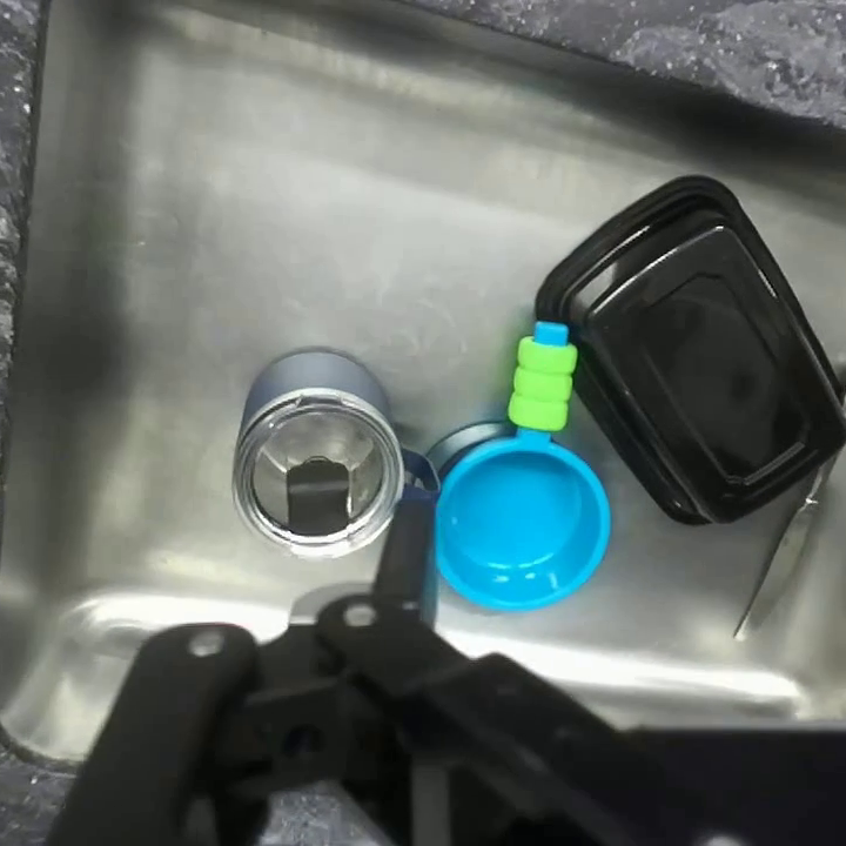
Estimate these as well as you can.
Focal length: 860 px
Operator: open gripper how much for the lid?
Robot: 8.5cm
